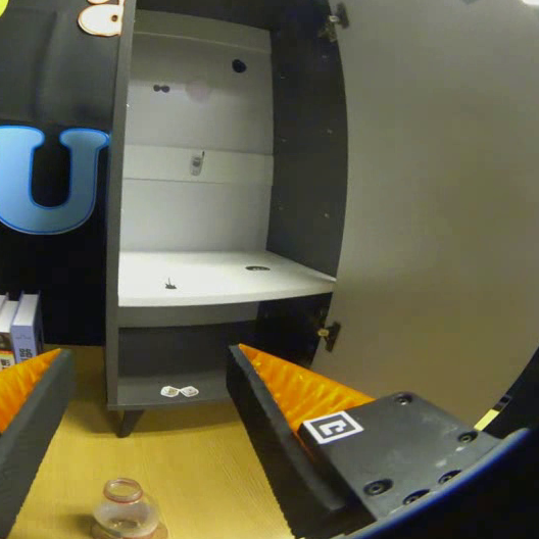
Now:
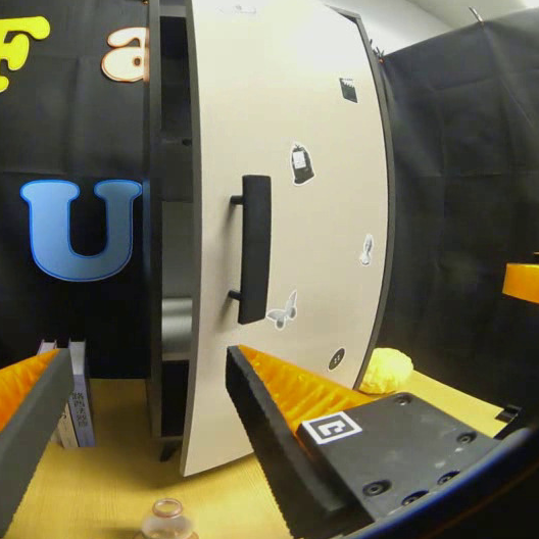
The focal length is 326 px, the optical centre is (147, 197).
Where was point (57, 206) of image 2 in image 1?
[20, 153]
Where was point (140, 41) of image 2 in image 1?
[119, 0]
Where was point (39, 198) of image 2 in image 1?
[2, 144]
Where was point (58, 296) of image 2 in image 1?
[14, 246]
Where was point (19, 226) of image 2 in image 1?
out of view
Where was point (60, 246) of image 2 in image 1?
[20, 196]
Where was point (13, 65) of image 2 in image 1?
out of view
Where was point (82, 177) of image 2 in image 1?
[48, 124]
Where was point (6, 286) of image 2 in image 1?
out of view
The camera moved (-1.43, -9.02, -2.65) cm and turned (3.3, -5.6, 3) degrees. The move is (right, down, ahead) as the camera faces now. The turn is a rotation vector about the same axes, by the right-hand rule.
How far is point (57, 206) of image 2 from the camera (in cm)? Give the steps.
Same point in image 1: (20, 153)
Lens distortion: too large to triangulate
Estimated depth ≈ 82.3 cm
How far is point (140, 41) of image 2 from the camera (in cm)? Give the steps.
Same point in image 1: (119, 0)
Lens distortion: too large to triangulate
Estimated depth ≈ 91.7 cm
